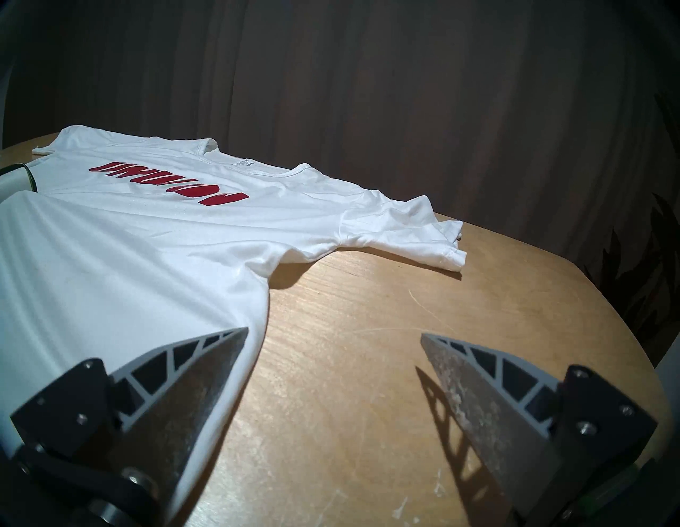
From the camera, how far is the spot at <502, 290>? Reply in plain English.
Estimated at 0.226 m.
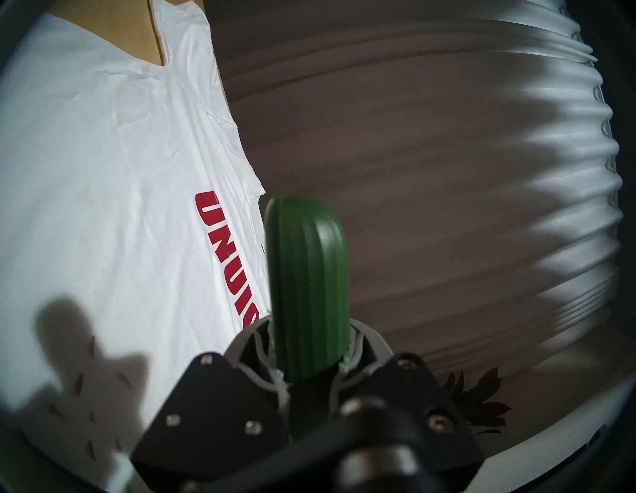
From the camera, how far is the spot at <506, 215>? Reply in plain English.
Estimated at 1.070 m.
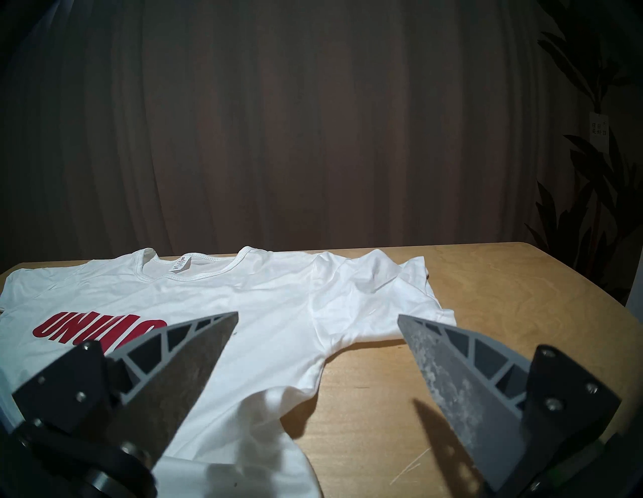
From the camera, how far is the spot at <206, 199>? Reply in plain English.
Estimated at 0.994 m.
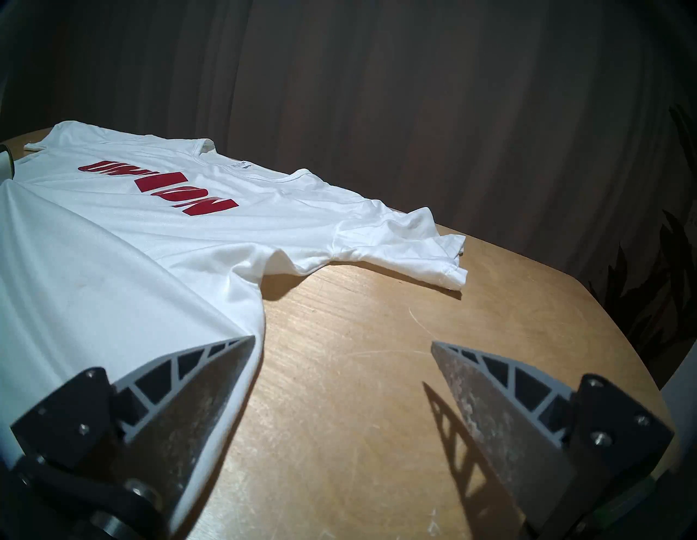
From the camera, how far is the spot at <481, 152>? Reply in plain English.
Estimated at 0.841 m.
